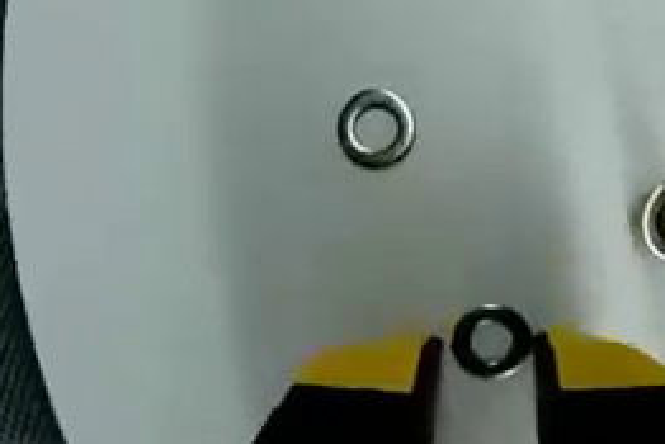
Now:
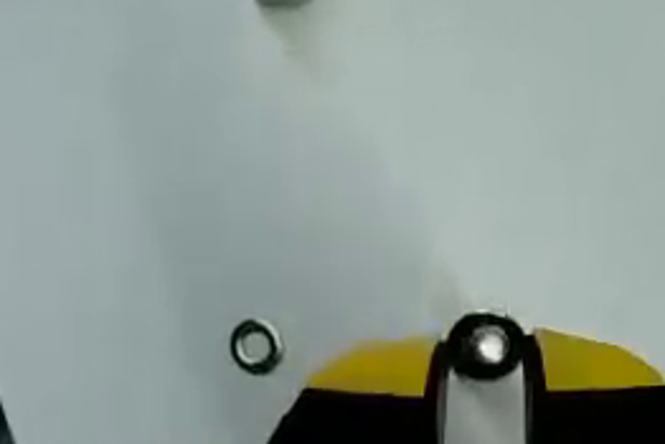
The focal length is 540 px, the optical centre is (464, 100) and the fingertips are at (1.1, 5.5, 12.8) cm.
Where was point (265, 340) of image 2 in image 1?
[390, 121]
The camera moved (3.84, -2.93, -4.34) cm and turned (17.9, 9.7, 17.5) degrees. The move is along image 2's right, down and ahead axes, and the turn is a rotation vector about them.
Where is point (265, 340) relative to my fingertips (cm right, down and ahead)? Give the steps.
Same point in image 1: (390, 121)
Lens distortion: too large to triangulate
Depth by eye ≈ 16.2 cm
Right of the camera ≈ -6.8 cm
Down from the camera ≈ 8.2 cm
From the fingertips = (right, down, depth) − fingertips = (-6.8, 8.2, 16.2) − (1.1, 5.5, 12.8) = (-7.9, 2.7, 3.4) cm
Between the fingers? no
